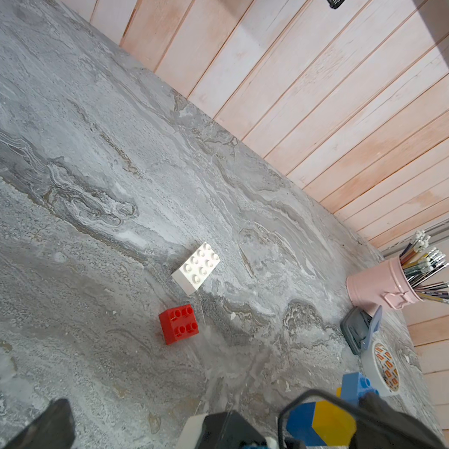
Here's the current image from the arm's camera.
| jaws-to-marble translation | 18.7 cm to the left / 1.5 cm up / 21.3 cm forward. |
